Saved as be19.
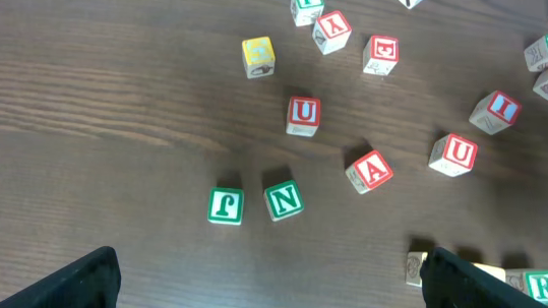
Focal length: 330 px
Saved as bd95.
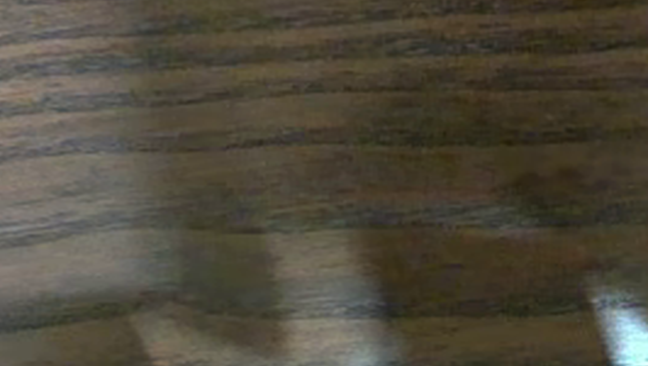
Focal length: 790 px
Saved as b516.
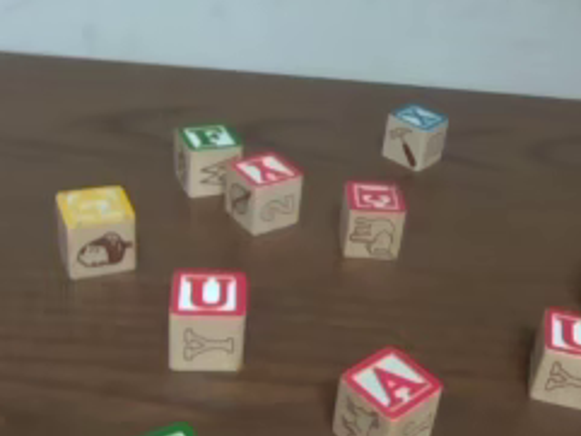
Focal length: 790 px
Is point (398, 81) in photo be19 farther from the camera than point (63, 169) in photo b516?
no

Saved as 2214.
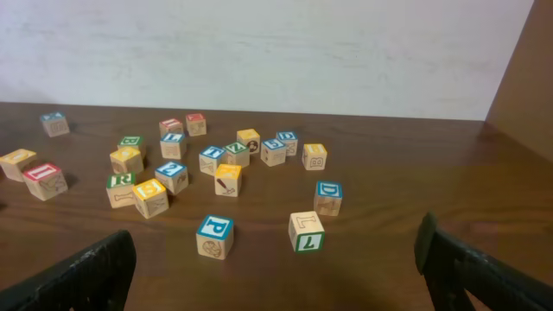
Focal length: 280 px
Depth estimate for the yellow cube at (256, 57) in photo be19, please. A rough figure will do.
35 centimeters

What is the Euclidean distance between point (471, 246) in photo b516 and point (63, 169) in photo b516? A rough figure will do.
24 centimeters

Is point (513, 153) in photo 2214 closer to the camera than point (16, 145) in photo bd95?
no

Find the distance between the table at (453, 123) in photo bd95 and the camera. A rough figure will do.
10 centimeters

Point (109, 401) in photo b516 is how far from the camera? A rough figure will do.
33 centimeters

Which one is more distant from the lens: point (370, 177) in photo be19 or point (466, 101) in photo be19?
point (466, 101) in photo be19

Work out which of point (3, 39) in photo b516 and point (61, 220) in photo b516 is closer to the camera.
point (61, 220) in photo b516

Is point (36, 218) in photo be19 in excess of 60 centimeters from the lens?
no

